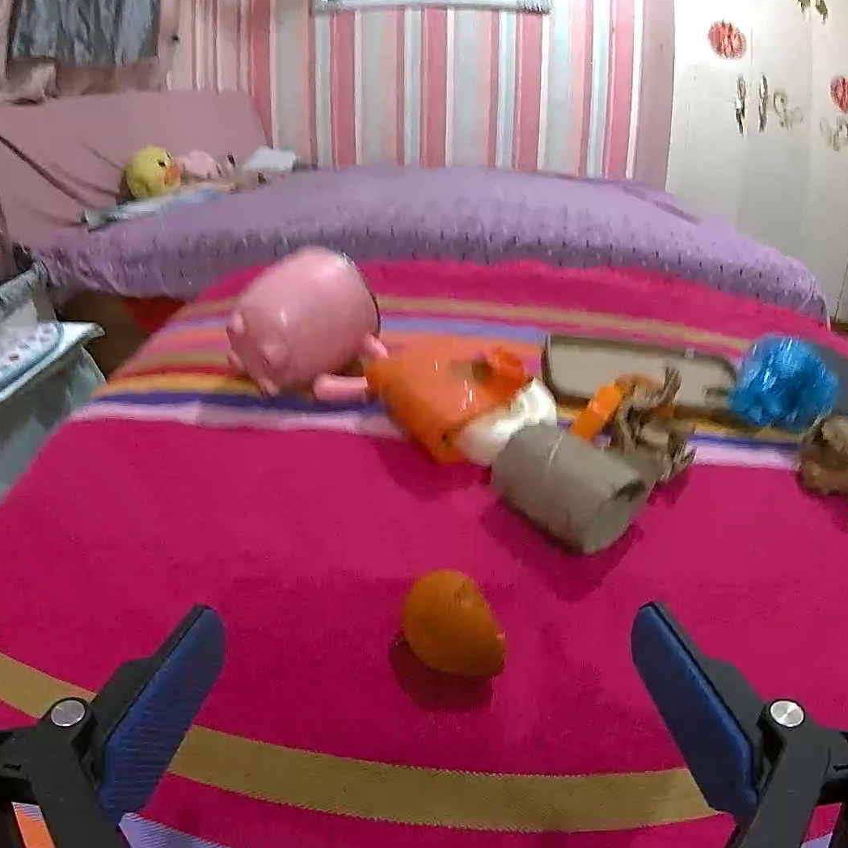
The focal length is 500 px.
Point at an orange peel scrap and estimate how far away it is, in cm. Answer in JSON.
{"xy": [451, 633], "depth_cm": 14.3}
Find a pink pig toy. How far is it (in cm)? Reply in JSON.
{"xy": [305, 328], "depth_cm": 25.7}
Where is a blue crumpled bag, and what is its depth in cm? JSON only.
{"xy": [782, 381], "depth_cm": 24.9}
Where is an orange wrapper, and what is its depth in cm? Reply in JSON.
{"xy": [445, 396], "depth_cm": 23.6}
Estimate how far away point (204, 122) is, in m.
1.83
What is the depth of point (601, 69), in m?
1.97
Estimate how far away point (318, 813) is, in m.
0.11
